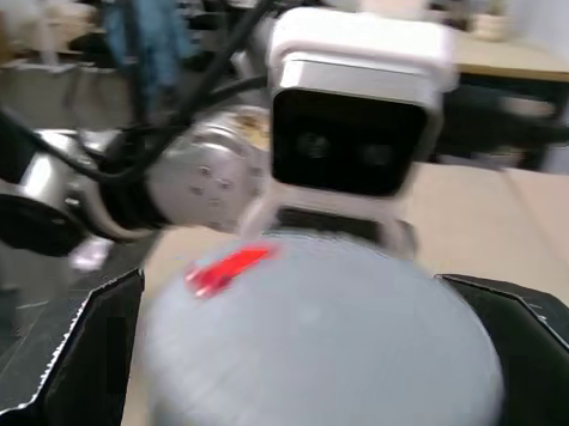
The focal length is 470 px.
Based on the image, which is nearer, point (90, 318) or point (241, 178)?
point (90, 318)

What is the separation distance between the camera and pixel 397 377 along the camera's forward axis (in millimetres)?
66

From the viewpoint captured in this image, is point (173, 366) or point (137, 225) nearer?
point (173, 366)

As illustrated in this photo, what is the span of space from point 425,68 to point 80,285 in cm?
9.7

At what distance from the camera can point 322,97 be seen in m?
0.121

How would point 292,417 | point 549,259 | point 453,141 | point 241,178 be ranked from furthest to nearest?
point 549,259, point 241,178, point 453,141, point 292,417

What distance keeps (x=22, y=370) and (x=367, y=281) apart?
55 mm

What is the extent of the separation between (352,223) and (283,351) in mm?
99

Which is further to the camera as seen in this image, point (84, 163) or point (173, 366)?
point (84, 163)

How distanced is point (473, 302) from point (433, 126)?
5.4 centimetres

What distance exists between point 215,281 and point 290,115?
0.066 meters

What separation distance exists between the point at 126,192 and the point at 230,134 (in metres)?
0.078

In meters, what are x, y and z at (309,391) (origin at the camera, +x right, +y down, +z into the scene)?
(0.003, 0.024, 0.062)

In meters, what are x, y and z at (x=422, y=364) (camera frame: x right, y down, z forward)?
(0.020, 0.022, 0.069)

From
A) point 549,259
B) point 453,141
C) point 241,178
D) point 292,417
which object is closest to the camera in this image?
point 292,417

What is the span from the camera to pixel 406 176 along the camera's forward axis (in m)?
0.140

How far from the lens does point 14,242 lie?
11.50 inches

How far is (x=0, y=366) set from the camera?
5.8cm

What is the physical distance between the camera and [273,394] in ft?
0.199

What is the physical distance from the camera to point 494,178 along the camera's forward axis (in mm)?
654

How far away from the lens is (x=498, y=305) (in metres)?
0.081

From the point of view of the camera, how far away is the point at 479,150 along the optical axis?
142 mm

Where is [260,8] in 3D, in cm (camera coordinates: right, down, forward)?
(-1.0, -7.9, 18.7)
